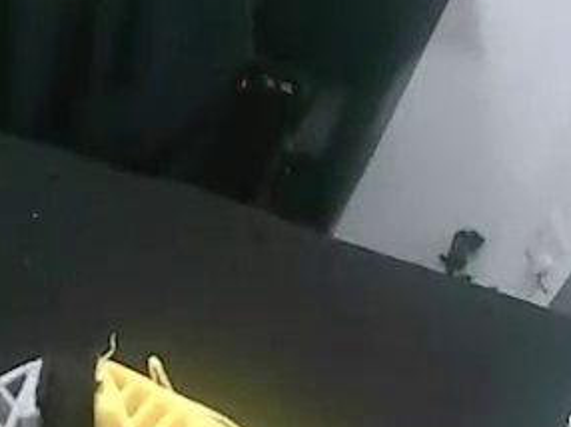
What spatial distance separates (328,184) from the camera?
7.249 ft

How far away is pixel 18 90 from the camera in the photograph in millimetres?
647

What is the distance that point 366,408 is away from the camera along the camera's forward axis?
0.386 m

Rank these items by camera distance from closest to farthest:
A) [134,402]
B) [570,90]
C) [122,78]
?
[134,402] → [122,78] → [570,90]

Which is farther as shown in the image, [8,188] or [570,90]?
[570,90]

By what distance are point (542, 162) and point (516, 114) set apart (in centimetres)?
11.4

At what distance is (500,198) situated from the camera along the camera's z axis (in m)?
2.038

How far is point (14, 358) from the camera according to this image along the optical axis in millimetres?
326

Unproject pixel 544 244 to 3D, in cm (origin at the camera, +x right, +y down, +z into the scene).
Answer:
(50.4, 6.1, 189.2)

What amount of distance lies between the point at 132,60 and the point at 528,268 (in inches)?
57.52

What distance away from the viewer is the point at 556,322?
0.517 m

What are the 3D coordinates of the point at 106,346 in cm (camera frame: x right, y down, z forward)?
(-7.0, 5.3, 35.2)

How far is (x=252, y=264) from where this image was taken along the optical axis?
44.5 cm

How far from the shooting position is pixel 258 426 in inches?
13.75

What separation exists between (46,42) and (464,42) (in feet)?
4.980

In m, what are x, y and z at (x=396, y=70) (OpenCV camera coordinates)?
(0.238, -0.312, 2.034)

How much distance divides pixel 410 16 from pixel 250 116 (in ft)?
1.309

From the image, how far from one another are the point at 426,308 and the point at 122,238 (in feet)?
0.528

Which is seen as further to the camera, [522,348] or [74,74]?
[74,74]

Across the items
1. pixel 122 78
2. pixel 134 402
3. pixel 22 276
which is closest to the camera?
pixel 134 402

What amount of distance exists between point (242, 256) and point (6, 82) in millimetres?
307

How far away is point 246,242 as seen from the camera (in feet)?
1.517
